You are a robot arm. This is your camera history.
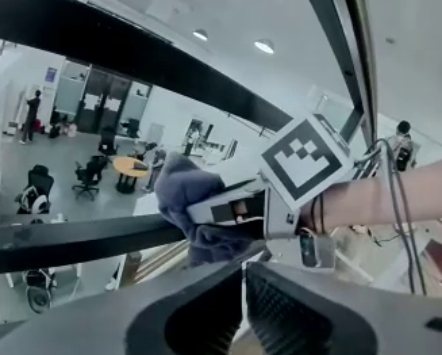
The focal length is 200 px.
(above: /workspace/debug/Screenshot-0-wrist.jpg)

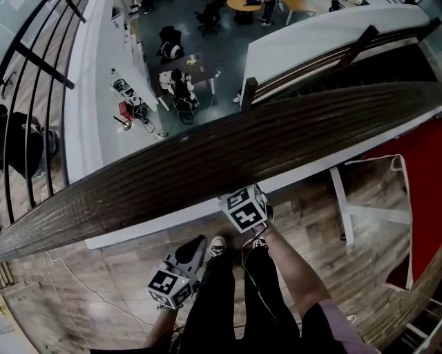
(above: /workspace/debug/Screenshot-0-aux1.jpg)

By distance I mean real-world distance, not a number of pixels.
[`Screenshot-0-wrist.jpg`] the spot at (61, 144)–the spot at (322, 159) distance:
8.36 m
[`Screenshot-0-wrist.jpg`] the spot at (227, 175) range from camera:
3.17 m
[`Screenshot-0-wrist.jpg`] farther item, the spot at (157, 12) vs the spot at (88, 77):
the spot at (88, 77)
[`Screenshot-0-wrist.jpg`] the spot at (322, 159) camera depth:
0.16 m
